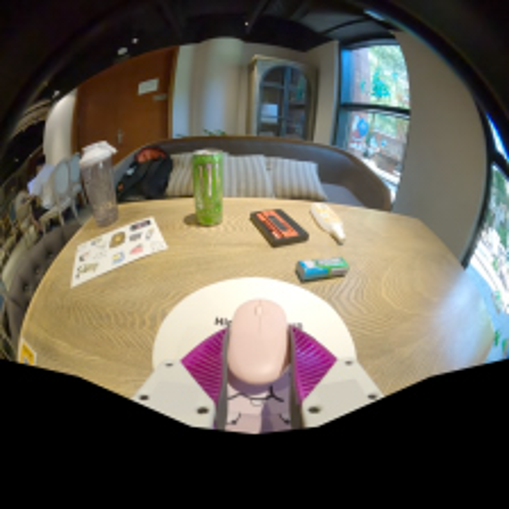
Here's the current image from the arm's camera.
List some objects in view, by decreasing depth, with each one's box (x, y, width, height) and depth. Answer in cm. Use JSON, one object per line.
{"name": "glass door cabinet", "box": [248, 57, 68, 84], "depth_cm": 188.4}
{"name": "gray sofa", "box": [114, 136, 277, 75], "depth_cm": 135.1}
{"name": "striped pillow", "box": [266, 157, 61, 45], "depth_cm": 112.6}
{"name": "striped pillow", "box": [166, 152, 27, 46], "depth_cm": 112.3}
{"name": "striped pillow", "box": [223, 155, 52, 43], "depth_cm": 109.9}
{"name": "black backpack", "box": [116, 148, 57, 54], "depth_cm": 107.8}
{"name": "white glue bottle", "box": [311, 202, 34, 41], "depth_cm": 45.0}
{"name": "black red cassette tape", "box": [250, 209, 59, 39], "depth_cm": 39.5}
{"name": "clear plastic cup", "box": [80, 143, 38, 84], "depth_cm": 38.9}
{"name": "white sticker sheet", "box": [70, 218, 98, 71], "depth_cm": 34.5}
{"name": "green drink can", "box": [193, 150, 30, 75], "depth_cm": 32.9}
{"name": "blue green gum pack", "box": [295, 257, 55, 25], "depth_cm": 30.0}
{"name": "white round placemat", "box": [152, 277, 205, 91], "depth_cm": 23.6}

